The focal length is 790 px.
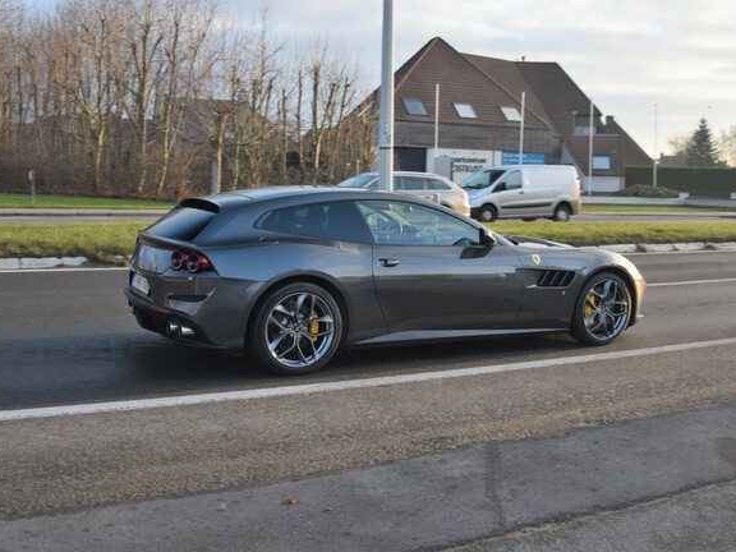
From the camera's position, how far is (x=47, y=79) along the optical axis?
4298cm

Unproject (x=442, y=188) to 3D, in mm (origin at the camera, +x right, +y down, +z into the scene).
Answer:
(2036, -2382, 21491)

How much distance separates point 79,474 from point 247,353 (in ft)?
6.71

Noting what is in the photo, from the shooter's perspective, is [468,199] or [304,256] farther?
[468,199]

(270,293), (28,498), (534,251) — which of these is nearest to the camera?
(28,498)

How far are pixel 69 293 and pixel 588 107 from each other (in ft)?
183

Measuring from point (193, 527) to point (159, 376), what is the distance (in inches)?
102

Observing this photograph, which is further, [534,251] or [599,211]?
[599,211]

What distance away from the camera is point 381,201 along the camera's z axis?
6.59 meters

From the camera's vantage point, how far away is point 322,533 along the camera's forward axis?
3530mm

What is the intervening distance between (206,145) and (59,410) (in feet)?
116

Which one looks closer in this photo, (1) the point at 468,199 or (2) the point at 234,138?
(1) the point at 468,199

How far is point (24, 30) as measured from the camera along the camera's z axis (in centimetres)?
4284

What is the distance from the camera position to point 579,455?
180 inches

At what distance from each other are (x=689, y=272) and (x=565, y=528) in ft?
36.5

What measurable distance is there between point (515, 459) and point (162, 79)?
122ft

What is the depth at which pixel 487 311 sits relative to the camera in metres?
6.71

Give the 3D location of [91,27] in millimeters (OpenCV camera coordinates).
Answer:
(-13502, -12133, 38772)

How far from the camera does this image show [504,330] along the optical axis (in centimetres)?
687

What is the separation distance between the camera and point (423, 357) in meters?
6.85

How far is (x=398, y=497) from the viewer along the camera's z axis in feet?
12.9

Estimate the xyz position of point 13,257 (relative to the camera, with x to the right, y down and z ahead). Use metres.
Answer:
(-5.24, -0.27, 11.76)

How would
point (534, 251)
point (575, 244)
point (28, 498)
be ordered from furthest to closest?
point (575, 244), point (534, 251), point (28, 498)
